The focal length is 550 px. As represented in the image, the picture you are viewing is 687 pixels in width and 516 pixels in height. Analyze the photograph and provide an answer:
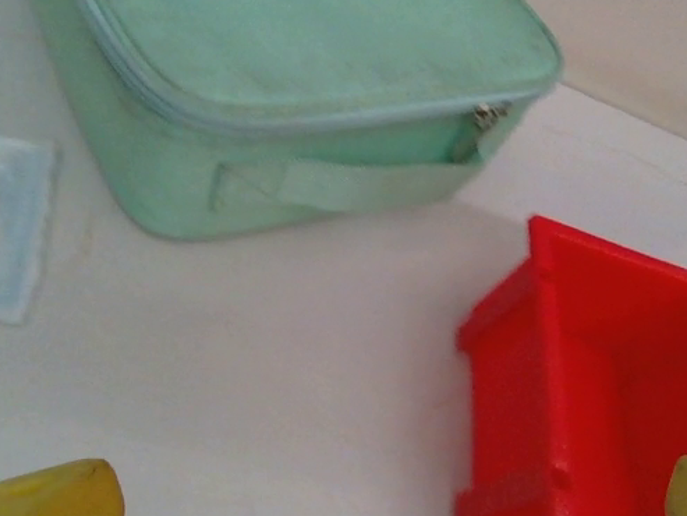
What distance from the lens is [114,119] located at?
0.241 m

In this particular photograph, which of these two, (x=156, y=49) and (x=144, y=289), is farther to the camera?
(x=144, y=289)

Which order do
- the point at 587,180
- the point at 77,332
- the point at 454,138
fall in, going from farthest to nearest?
the point at 587,180 > the point at 454,138 > the point at 77,332

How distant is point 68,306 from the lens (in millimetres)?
246

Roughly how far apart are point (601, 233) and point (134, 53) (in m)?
0.325

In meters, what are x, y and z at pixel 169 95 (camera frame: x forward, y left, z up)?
(0.212, 0.065, 0.060)

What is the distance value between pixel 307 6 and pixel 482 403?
211 millimetres

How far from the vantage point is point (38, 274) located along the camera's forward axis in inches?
9.81

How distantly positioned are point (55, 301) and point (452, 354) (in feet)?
0.633

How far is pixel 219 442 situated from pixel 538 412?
5.24 inches

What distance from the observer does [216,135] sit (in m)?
0.223

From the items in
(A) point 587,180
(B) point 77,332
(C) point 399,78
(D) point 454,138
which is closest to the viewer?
(B) point 77,332

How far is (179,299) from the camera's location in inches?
10.35

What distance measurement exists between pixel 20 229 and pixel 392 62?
18.8cm

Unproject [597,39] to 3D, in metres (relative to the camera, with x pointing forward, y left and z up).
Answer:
(0.476, -0.225, 0.194)

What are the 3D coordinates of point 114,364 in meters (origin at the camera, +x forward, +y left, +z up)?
(0.238, 0.097, -0.046)

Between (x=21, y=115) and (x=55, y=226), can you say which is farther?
(x=21, y=115)

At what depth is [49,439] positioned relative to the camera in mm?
216

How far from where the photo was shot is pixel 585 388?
304 mm

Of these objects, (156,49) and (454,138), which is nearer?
(156,49)

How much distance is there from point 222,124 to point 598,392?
9.84 inches

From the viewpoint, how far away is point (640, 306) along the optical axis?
0.936 ft

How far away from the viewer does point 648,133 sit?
489 mm
